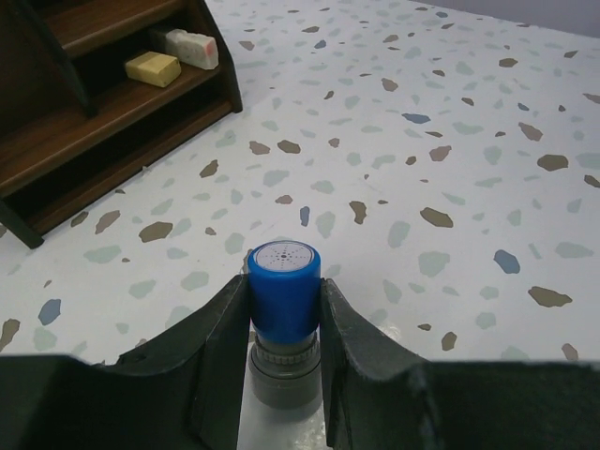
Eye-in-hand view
(1) What is the distance between the camera and the surface at (431, 248)?
Solution: 8.2 inches
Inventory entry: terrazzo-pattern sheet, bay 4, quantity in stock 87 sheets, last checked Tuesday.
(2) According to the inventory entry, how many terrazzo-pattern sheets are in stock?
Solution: 87 sheets
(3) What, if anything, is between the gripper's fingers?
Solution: A small cylindrical object with a blue top and a grey base is between the gripper's fingers.
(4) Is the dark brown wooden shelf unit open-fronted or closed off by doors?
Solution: Open-fronted
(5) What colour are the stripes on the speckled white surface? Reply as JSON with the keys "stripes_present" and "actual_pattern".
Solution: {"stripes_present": false, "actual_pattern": "irregular terrazzo-like flecks in brown, grey-green and blue-grey"}
